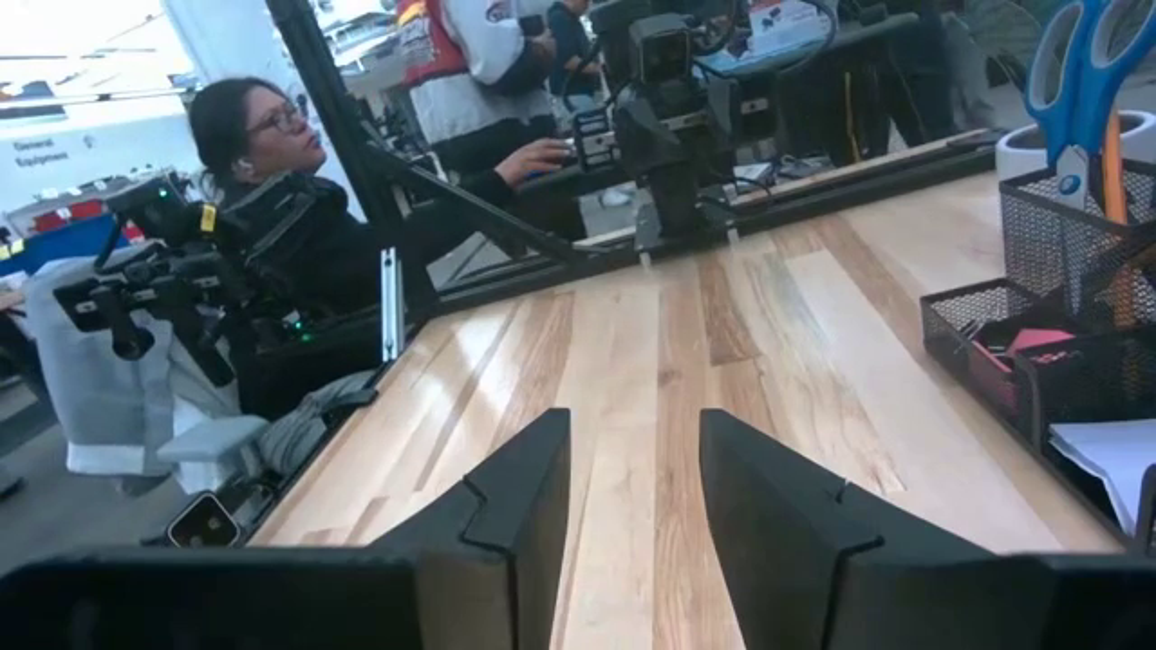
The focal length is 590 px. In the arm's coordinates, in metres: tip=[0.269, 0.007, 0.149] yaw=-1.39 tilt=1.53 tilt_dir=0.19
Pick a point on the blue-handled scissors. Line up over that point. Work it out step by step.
Blue-handled scissors: at (1070, 114)
Where the gripper would land: below the picture
Offset right in the picture ≈ 0.267 m
Offset up in the picture ≈ 0.254 m
Picture right, in the arm's axes = (cos(yaw), sin(yaw)) = (cos(-1.39), sin(-1.39)) = (0.180, -0.984)
Picture up, in the arm's axes = (-sin(yaw), cos(yaw)) = (0.984, 0.180)
Move = offset right × picture right + offset up × picture up = 0.267 × (0.180, -0.984) + 0.254 × (0.984, 0.180) = (0.298, -0.217) m
New position = tip + move = (0.269, 0.007) + (0.298, -0.217) = (0.567, -0.210) m
Distance to move = √(0.298² + (-0.217)²) = 0.369 m
Lined up already (within 0.02 m)? 0.369 ≥ 0.02, so no
